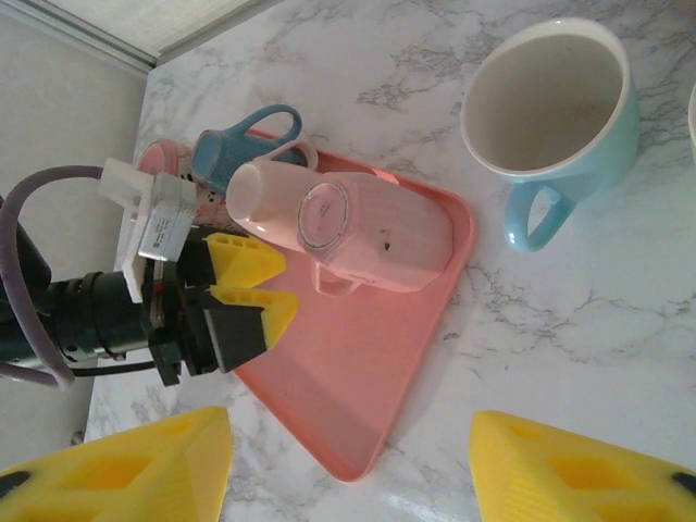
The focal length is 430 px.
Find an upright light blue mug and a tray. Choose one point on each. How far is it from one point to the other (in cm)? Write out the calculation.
Upright light blue mug: at (549, 109), depth ~ 26.9 cm
Tray: at (359, 381), depth ~ 38.9 cm
Gap in the image plane ~ 23.6 cm
Depth gap = 38.9 - 26.9 = 12.0 cm
Straight-line distance = sqrt(gap in the image plane**2 + depth gap**2) = sqrt(23.6**2 + 12.0**2) = 26.5 cm
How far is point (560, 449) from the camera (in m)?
0.07
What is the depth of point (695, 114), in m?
0.20
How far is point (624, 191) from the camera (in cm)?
27.7
